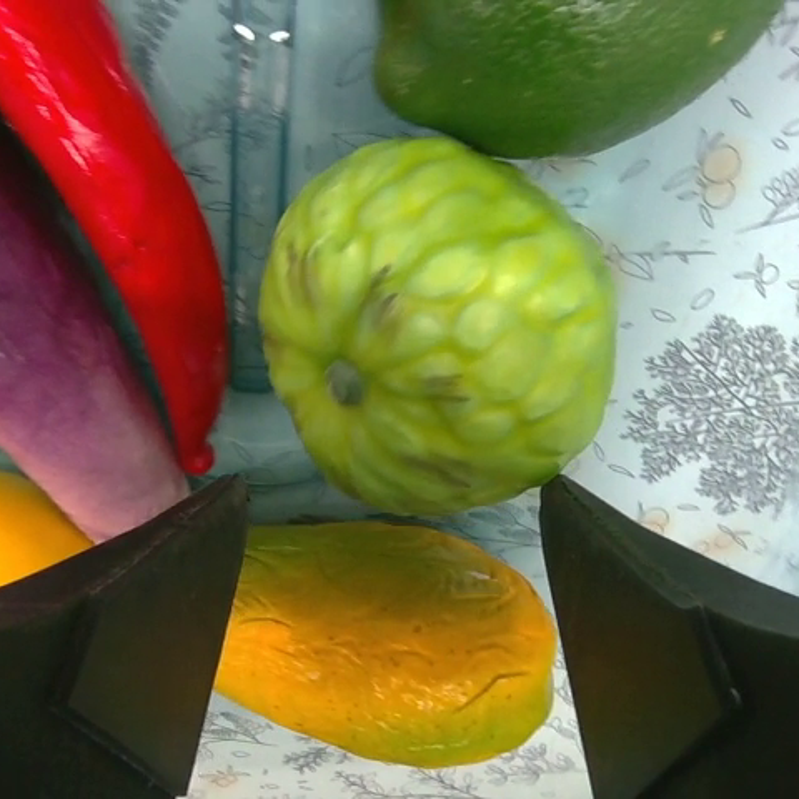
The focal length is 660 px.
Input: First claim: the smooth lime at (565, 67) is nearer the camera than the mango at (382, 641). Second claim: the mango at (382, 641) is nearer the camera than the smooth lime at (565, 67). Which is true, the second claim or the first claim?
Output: the first claim
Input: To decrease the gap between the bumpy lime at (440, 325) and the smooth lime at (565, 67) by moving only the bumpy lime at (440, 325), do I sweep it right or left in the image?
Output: right
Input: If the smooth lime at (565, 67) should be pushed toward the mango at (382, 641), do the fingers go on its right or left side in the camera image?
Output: right
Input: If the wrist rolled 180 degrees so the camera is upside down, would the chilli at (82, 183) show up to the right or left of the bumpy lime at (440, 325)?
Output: right
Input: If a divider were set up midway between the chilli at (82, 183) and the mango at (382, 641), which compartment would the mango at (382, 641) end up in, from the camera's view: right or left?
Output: right
